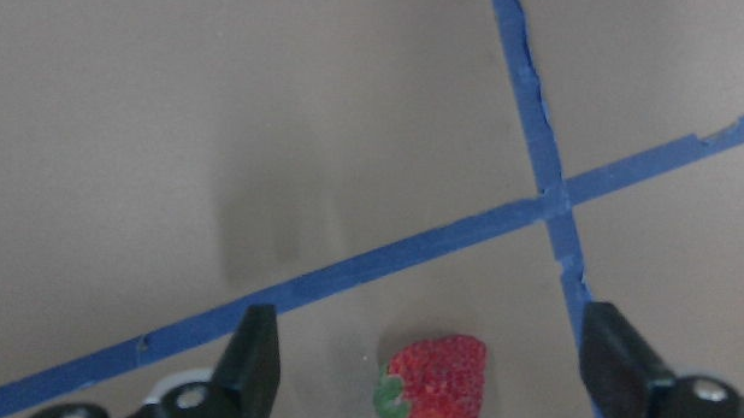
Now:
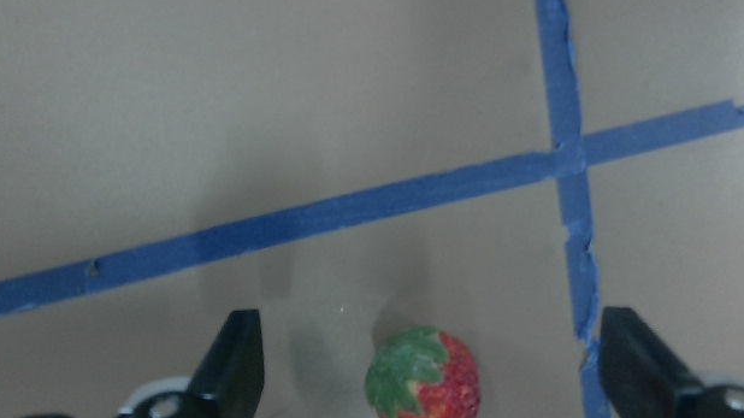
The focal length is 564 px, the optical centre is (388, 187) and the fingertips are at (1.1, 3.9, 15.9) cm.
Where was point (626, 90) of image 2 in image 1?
[599, 137]
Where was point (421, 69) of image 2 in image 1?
[415, 139]
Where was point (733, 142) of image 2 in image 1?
[702, 170]
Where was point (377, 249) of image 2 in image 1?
[392, 300]
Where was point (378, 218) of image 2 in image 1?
[390, 272]
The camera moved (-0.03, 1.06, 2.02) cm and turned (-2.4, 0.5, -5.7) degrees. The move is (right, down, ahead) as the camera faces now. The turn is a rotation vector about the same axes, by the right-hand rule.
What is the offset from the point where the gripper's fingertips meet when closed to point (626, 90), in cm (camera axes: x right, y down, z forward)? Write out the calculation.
Same point in image 1: (599, 137)
Lens distortion: small
Without the rotation = (599, 137) rotated by (2.4, -0.5, 5.7) degrees = (599, 134)
Parallax in y = 134 - 90 = 44 px
Pixels from centre = 134 - 187 = -53 px
Depth = (focal length * move down - pixels from centre * move ahead) / parallax = (564 * 1.06 - (-53) * 2.02) / 44 = (597.84 - (-107.06)) / 44 = 704.9 / 44 = 16.0 cm
Right of the camera = (x - centre x) * depth / focal length = (626 - 388) * 16.0 / 564 = 6.8 cm
Down from the camera = (y - centre y) * depth / focal length = (90 - 187) * 16.0 / 564 = -2.8 cm
From the fingertips = (right, down, depth) - fingertips = (6.8, -2.8, 16.0) - (1.1, 3.9, 15.9) = (5.7, -6.7, 0.1) cm
Between the fingers? no
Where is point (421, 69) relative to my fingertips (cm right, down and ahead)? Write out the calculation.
Same point in image 1: (415, 139)
Lens distortion: small
Without the rotation = (415, 139) rotated by (2.4, -0.5, 5.7) degrees = (416, 118)
Parallax in y = 118 - 69 = 49 px
Pixels from centre = 118 - 187 = -69 px
Depth = (focal length * move down - pixels from centre * move ahead) / parallax = (564 * 1.06 - (-69) * 2.02) / 49 = (597.84 - (-139.38)) / 49 = 737.22 / 49 = 15.0 cm
Right of the camera = (x - centre x) * depth / focal length = (421 - 388) * 15.0 / 564 = 0.9 cm
Down from the camera = (y - centre y) * depth / focal length = (69 - 187) * 15.0 / 564 = -3.1 cm
From the fingertips = (right, down, depth) - fingertips = (0.9, -3.1, 15.0) - (1.1, 3.9, 15.9) = (-0.2, -7.0, -0.9) cm
Between the fingers? no
